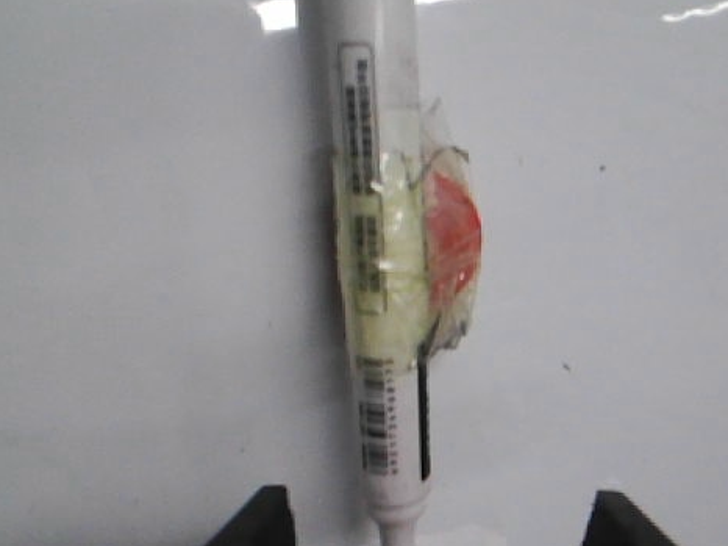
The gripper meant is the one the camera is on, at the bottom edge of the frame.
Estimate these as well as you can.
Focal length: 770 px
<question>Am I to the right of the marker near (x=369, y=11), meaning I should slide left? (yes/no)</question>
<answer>yes</answer>
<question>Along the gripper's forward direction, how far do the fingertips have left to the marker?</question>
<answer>3.6 centimeters</answer>
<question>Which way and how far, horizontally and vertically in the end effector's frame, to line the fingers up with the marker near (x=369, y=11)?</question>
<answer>left by 1.1 centimeters and up by 7.5 centimeters</answer>
